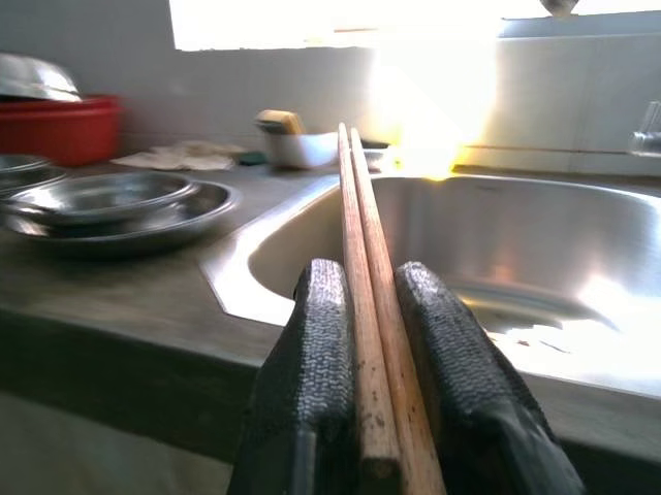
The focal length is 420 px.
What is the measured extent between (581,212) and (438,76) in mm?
293

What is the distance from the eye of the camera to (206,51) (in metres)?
0.808

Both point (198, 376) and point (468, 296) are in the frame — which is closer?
point (198, 376)

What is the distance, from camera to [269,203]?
1.603 feet

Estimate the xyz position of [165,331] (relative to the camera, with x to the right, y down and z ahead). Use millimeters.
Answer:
(-91, 49, 228)

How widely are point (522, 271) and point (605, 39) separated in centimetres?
33.7

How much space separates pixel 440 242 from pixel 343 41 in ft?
1.242

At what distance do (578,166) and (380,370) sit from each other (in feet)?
2.243

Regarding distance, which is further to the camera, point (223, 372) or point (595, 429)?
point (223, 372)

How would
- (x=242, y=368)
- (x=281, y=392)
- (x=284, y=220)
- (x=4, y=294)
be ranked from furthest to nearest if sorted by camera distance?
(x=284, y=220)
(x=4, y=294)
(x=242, y=368)
(x=281, y=392)

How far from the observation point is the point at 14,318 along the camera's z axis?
0.248 m

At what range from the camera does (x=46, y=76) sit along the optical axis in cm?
72.1

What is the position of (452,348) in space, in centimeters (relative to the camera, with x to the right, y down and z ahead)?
(1.9, 1.7, 6.6)

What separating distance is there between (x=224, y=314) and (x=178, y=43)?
76.2 centimetres

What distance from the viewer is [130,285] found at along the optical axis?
0.930 ft

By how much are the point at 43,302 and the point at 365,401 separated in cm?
26.9

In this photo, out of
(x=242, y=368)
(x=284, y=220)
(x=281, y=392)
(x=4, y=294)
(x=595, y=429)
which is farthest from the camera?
(x=284, y=220)

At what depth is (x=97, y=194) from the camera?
1.327 ft

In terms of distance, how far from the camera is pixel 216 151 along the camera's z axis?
80.2 cm

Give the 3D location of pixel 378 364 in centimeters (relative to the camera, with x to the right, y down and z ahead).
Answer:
(0.8, 2.1, 7.2)

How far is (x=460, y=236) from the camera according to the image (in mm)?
655

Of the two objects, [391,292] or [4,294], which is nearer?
[391,292]

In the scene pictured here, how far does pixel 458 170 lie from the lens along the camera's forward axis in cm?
66.3
